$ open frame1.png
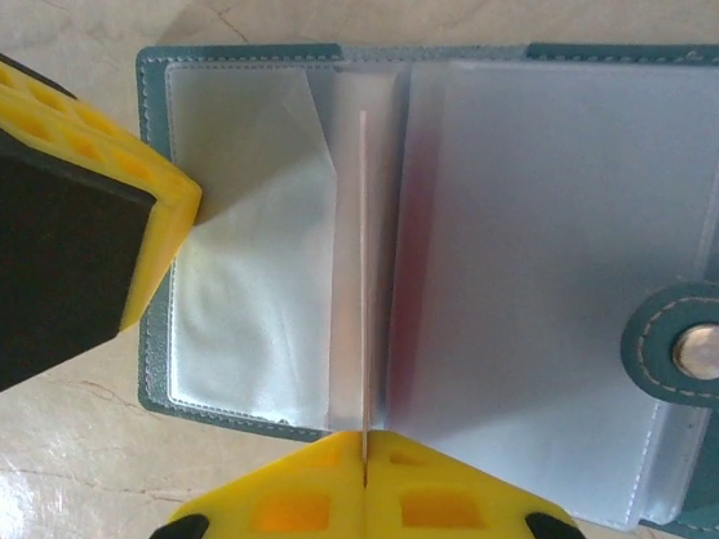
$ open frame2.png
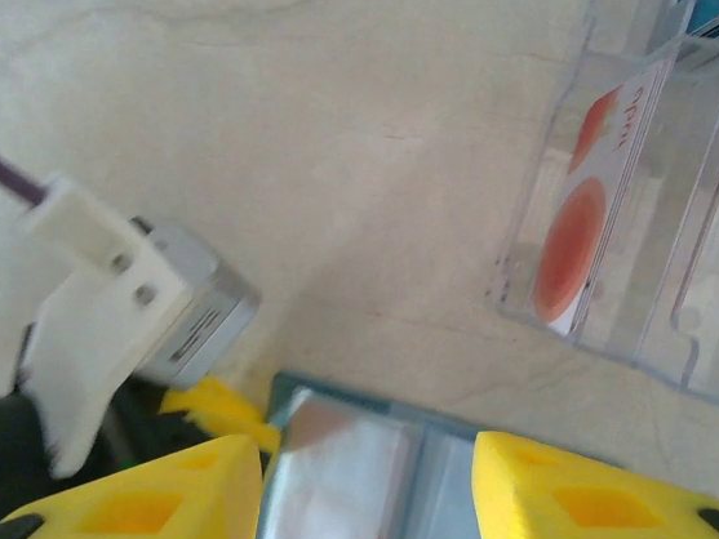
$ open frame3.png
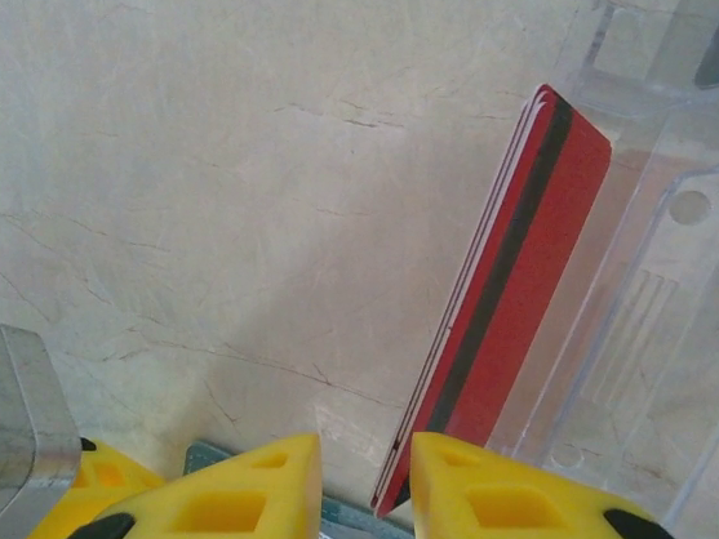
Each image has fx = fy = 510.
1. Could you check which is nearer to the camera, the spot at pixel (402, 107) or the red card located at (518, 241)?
the red card located at (518, 241)
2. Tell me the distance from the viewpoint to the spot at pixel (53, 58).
0.175 m
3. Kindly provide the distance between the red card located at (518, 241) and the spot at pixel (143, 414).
0.152 m
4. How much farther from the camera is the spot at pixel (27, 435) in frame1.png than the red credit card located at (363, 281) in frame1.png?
0.062 m
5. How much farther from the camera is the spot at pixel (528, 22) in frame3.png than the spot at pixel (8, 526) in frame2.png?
0.068 m
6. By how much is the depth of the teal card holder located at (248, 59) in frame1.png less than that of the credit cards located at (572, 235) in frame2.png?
0.056 m
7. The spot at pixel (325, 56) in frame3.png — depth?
0.146 m
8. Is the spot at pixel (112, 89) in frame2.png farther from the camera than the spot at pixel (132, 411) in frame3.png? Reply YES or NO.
YES
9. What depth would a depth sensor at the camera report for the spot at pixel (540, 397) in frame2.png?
0.212 m
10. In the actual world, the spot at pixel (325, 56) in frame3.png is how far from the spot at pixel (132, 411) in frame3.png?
0.143 m
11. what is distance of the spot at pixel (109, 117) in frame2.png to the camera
0.273 m
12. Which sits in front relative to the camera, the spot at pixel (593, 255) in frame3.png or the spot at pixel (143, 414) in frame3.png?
the spot at pixel (593, 255) in frame3.png
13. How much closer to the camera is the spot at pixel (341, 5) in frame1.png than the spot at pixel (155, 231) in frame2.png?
0.040 m
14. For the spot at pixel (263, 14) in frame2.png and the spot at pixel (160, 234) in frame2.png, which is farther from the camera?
the spot at pixel (263, 14) in frame2.png
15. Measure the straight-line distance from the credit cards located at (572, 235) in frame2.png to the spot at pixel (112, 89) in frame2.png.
0.244 m
